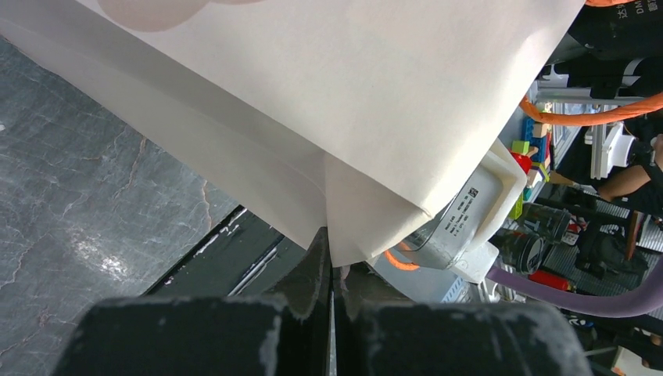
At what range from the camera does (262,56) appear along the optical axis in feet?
0.284

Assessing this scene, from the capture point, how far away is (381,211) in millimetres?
93

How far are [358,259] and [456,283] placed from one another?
68.6 cm

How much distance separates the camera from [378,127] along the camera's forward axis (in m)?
0.088

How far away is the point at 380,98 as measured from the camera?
8.7cm

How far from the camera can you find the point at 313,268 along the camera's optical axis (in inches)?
3.70

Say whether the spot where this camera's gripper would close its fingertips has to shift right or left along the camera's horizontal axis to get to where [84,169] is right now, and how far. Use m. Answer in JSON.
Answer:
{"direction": "left", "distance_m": 0.188}

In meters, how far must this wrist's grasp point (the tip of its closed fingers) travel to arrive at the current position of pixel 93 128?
0.215

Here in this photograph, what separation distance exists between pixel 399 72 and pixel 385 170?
25 millimetres

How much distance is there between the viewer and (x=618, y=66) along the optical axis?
17.6cm

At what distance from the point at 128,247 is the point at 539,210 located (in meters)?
0.856

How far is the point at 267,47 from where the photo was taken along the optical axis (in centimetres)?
8.6

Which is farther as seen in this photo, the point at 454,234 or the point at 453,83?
the point at 454,234

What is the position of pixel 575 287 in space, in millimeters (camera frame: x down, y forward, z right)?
(1032, 3534, 2521)

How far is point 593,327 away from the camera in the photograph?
3.369m

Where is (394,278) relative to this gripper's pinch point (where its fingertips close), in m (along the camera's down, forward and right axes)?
(0.128, 0.406, 0.096)

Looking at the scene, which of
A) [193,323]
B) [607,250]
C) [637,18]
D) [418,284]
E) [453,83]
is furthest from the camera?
[607,250]

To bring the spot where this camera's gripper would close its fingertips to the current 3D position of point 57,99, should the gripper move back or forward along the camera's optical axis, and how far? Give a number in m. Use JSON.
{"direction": "forward", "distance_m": 0.083}

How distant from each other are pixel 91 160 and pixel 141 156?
35 mm

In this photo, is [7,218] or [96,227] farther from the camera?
[96,227]

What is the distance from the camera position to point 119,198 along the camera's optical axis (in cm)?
27.1

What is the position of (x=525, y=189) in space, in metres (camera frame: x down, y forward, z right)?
(0.002, 0.805, 0.452)

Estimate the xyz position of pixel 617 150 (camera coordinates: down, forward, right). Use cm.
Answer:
(-13.7, 119.5, 100.1)

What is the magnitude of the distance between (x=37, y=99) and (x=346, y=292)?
266mm

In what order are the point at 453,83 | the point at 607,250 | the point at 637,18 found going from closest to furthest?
the point at 453,83 < the point at 637,18 < the point at 607,250

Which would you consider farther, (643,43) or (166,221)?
(166,221)

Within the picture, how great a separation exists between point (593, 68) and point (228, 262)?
1.095 feet
